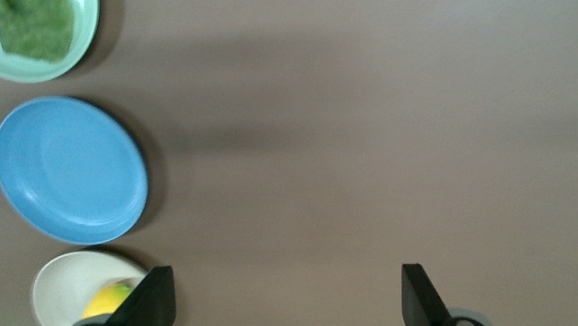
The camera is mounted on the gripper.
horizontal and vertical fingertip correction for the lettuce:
Left by 30.6 centimeters, up by 15.3 centimeters.
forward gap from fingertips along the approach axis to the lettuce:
29.1 centimeters.
